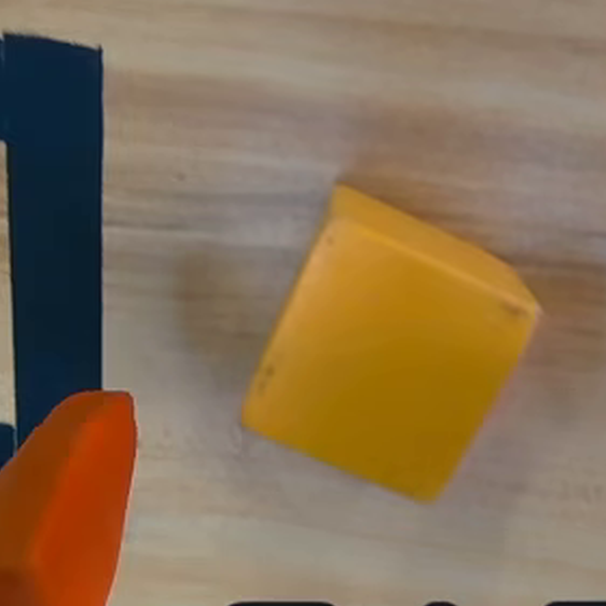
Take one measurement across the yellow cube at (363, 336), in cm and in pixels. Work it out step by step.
True size ≈ 3.8 cm
Edges: (288, 304), (495, 394)
Apparent size = √((495 - 288)² + (394 - 304)²) = 226 px
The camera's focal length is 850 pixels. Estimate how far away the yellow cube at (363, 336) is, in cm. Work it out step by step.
Depth = focal length × true size / apparent size = 850 × 3.8 / 226 = 14.3 cm
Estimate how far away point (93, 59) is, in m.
0.17
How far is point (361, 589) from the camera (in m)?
0.20
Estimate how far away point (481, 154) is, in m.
0.17
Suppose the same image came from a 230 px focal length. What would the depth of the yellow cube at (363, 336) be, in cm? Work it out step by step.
Depth = focal length × true size / apparent size = 230 × 3.8 / 226 = 3.9 cm
